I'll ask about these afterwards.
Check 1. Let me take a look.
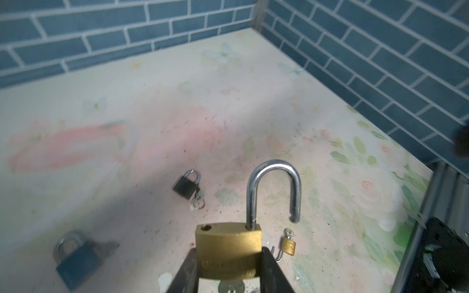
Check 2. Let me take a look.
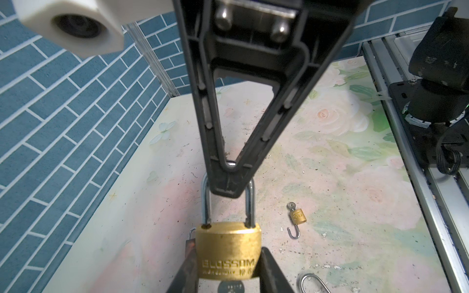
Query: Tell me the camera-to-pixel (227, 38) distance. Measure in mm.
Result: 65 millimeters
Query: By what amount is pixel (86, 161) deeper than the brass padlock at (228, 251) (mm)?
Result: 407 millimeters
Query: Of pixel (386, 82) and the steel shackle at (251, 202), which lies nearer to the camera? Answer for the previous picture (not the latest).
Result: the steel shackle at (251, 202)
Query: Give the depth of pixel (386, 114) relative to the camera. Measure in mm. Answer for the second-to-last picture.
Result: 497 millimeters
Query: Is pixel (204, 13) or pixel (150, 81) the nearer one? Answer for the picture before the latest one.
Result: pixel (150, 81)
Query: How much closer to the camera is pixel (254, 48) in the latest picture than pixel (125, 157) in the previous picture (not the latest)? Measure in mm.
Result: 233 millimeters
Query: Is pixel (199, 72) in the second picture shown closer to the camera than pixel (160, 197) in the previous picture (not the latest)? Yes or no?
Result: yes
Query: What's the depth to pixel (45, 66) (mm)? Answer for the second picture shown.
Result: 413 millimeters
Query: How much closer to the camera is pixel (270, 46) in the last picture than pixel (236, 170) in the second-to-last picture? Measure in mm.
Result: 261 millimeters
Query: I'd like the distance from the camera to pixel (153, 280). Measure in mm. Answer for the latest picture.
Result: 307 millimeters
